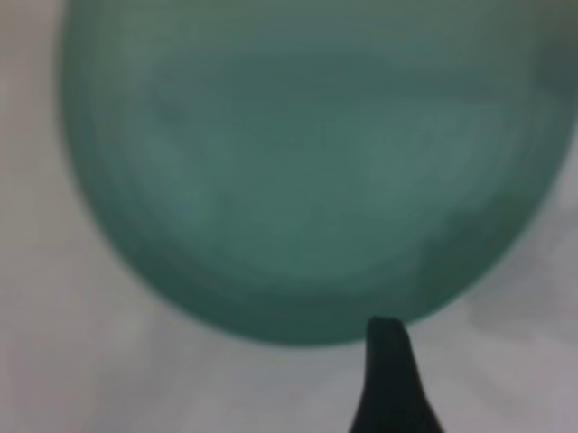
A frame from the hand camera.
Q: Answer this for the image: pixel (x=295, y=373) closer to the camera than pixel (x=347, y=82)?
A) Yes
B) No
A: B) No
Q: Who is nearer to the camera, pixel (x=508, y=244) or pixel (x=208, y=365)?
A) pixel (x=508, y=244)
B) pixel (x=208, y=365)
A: A) pixel (x=508, y=244)
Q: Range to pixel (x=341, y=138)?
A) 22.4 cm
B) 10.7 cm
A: A) 22.4 cm
